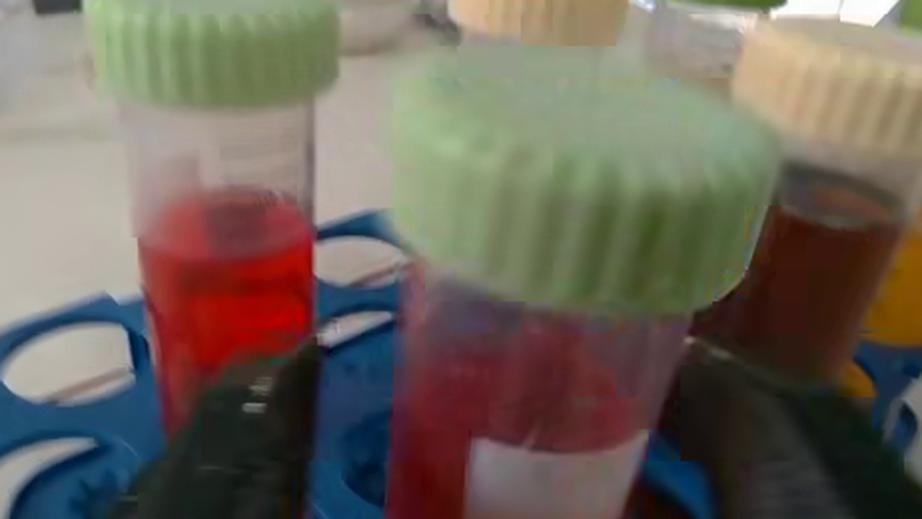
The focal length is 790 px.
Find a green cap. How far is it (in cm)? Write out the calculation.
Location: (196, 36)
Opposite edges: (88, 37), (338, 37)
Apparent size = 338 - 88 = 250 px
Actual size ~ 3.3 cm
Depth = focal length * actual size / apparent size = 790 * 3.3 / 250 = 10.4 cm
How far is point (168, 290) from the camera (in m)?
0.121
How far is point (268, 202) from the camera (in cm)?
11.5
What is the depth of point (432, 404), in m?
0.078
